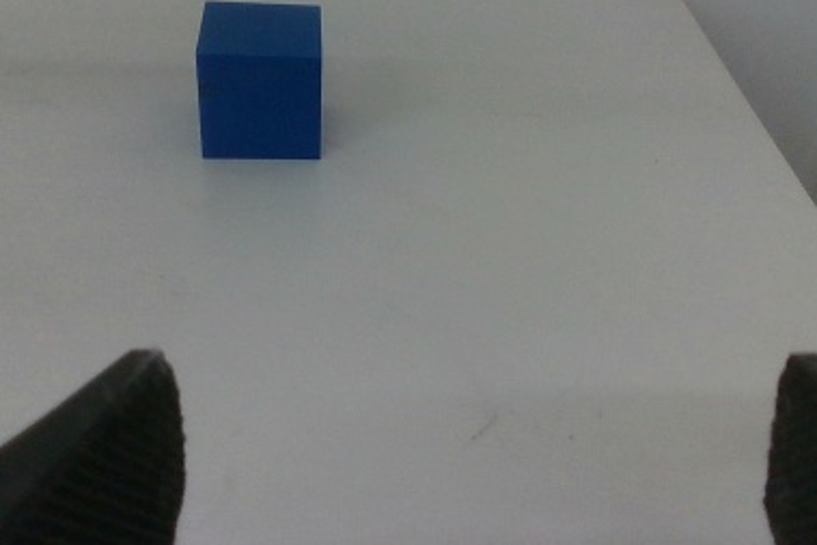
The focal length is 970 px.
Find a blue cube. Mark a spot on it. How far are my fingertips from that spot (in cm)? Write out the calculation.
Where the fingertips would meet: pixel (476, 425), depth ≈ 11.9 cm
Blue cube: pixel (261, 37), depth ≈ 42.1 cm
Ahead = object depth - fingertip depth = 42.1 - 11.9 = 30.2 cm
Right of the fingertips ≈ -7.4 cm
Down from the fingertips ≈ -8.6 cm
Straight-line distance = sqrt(ahead^2 + right^2 + down^2) = sqrt(30.2^2 + (-7.4)^2 + (-8.6)^2) = 32.3 cm
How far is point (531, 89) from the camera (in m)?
0.514
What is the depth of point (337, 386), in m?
0.316
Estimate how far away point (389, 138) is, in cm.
45.8
